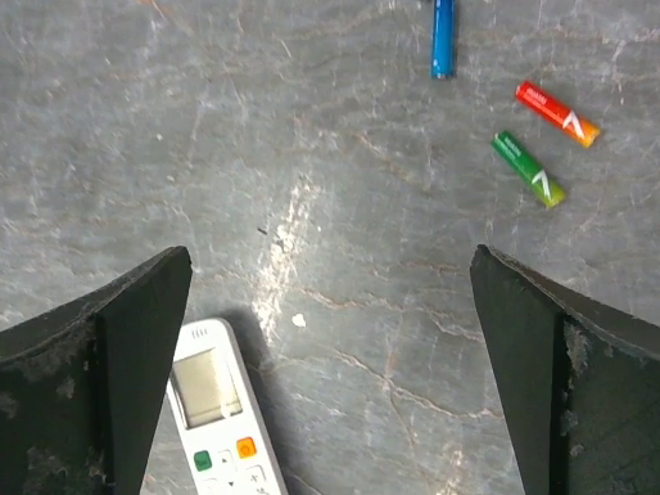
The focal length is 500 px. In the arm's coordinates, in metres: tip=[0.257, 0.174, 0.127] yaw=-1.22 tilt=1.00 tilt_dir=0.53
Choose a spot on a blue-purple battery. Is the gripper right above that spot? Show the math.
Blue-purple battery: at (444, 0)
Where the gripper would land: (389, 248)
Error right in the picture ≈ 0.034 m
Error up in the picture ≈ 0.124 m
Picture right, in the arm's axes = (cos(yaw), sin(yaw)) = (cos(-1.22), sin(-1.22)) = (0.344, -0.939)
Picture up, in the arm's axes = (-sin(yaw), cos(yaw)) = (0.939, 0.344)
Move = error right · picture right + error up · picture up = 0.034 · (0.344, -0.939) + 0.124 · (0.939, 0.344) = (0.128, 0.011) m
Target = tip + move = (0.257, 0.174) + (0.128, 0.011) = (0.385, 0.185) m
Distance to move = √(0.128² + 0.011²) = 0.128 m
Lined up (within 0.02 m)? 0.128 ≥ 0.02, so no
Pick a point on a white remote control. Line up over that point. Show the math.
White remote control: at (225, 439)
Where the gripper would land: (389, 248)
Error right in the picture ≈ -0.084 m
Error up in the picture ≈ -0.096 m
Picture right, in the arm's axes = (cos(yaw), sin(yaw)) = (cos(-1.22), sin(-1.22)) = (0.344, -0.939)
Picture up, in the arm's axes = (-sin(yaw), cos(yaw)) = (0.939, 0.344)
Move = error right · picture right + error up · picture up = -0.084 · (0.344, -0.939) + (-0.096) · (0.939, 0.344) = (-0.119, 0.046) m
Target = tip + move = (0.257, 0.174) + (-0.119, 0.046) = (0.138, 0.220) m
Distance to move = √((-0.119)² + 0.046²) = 0.128 m
Lined up before moving (within 0.02 m)? 0.128 ≥ 0.02, so no
